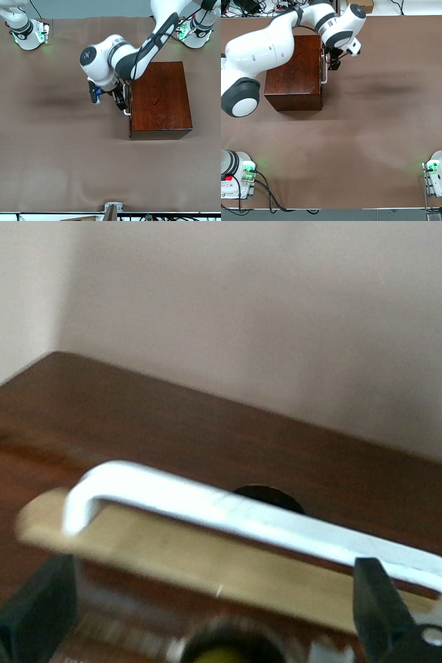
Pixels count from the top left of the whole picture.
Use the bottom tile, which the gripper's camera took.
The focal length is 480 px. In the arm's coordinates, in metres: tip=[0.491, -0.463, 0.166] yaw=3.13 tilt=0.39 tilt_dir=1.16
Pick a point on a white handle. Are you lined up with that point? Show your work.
White handle: pixel (266, 519)
Going straight down, the gripper lands at: (227, 533)
Gap right in the image ≈ 0.016 m
Gap up in the image ≈ 0.006 m
Image right, in the arm's axes = (cos(yaw), sin(yaw)) = (cos(3.13), sin(3.13)) = (-1.000, 0.012)
Image up, in the arm's axes = (-sin(yaw), cos(yaw)) = (-0.012, -1.000)
Move = gap right × image right + gap up × image up = 0.016 × (-1.000, 0.012) + 0.006 × (-0.012, -1.000) = (-0.016, -0.006) m
Target = tip + move = (0.491, -0.463) + (-0.016, -0.006) = (0.475, -0.469) m
Length of the move = √((-0.016)² + (-0.006)²) = 0.017 m
Lined up (within 0.02 m)? 0.017 < 0.02, so yes
